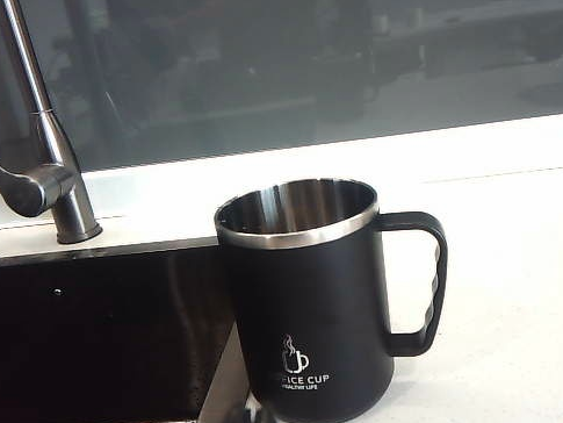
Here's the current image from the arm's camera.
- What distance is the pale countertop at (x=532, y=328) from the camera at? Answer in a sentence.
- The pale countertop at (x=532, y=328) has a depth from the camera of 31.9 centimetres.
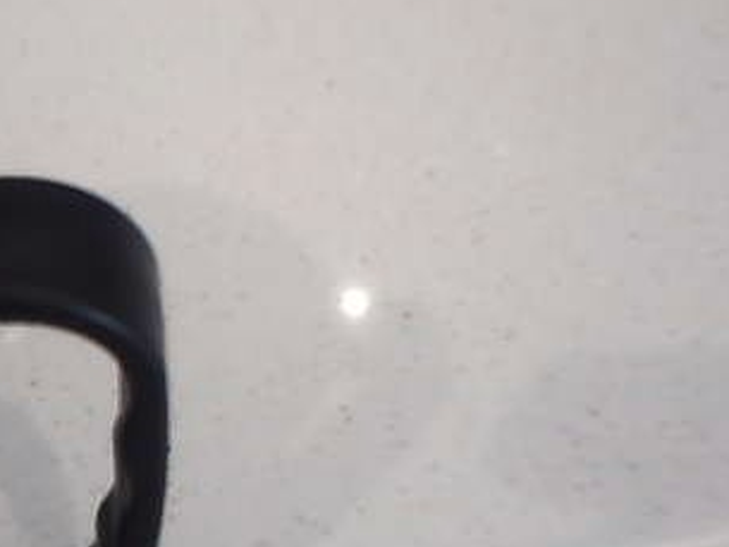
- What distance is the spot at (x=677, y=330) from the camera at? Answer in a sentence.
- The spot at (x=677, y=330) has a depth from the camera of 22.6 centimetres.
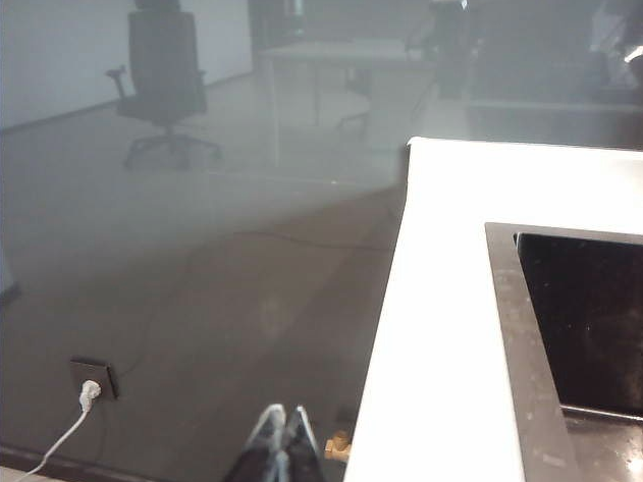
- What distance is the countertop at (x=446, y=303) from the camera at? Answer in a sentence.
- The countertop at (x=446, y=303) has a depth from the camera of 34.2 centimetres.
